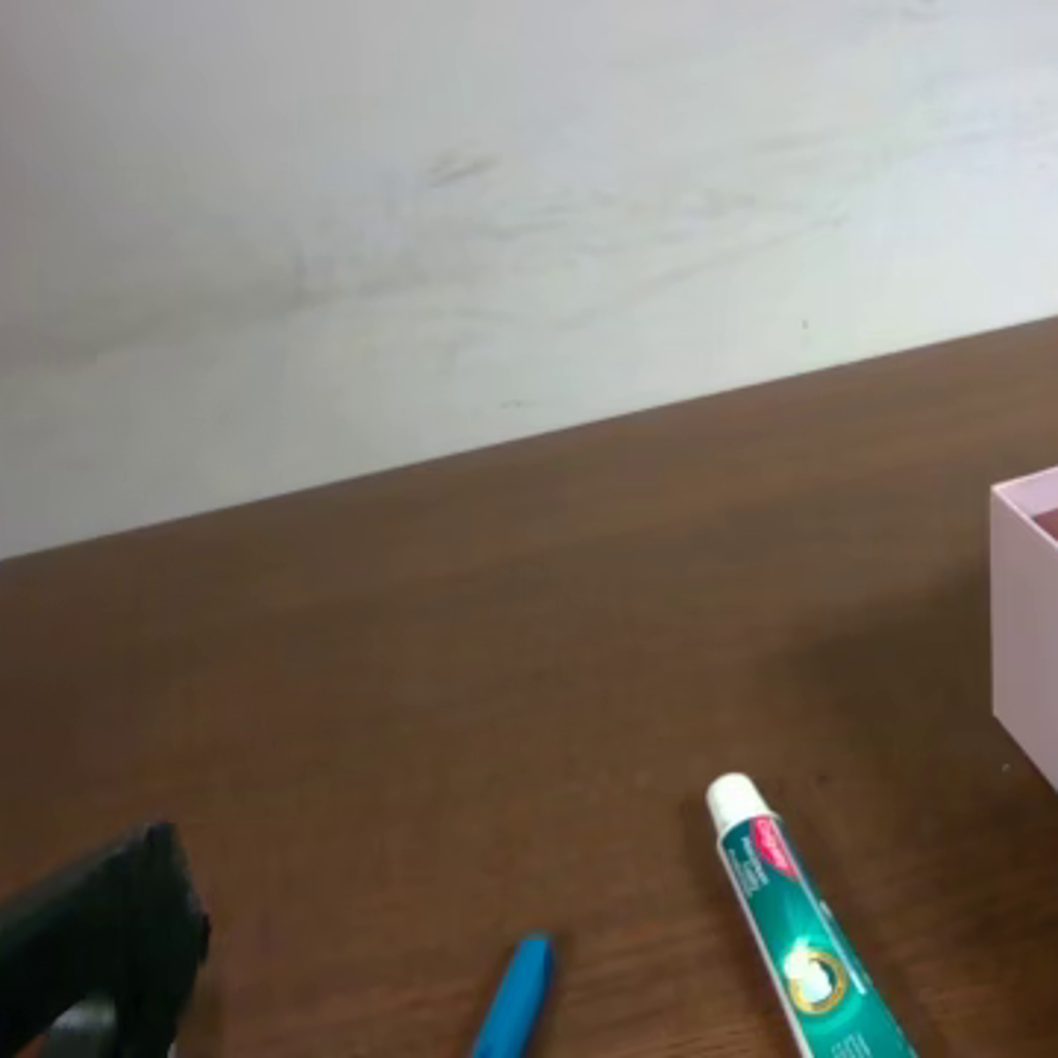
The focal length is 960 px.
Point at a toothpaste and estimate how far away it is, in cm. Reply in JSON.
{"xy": [750, 827], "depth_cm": 28.5}
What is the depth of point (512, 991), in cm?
26.5
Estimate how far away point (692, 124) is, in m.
0.533
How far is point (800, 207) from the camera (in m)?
0.564
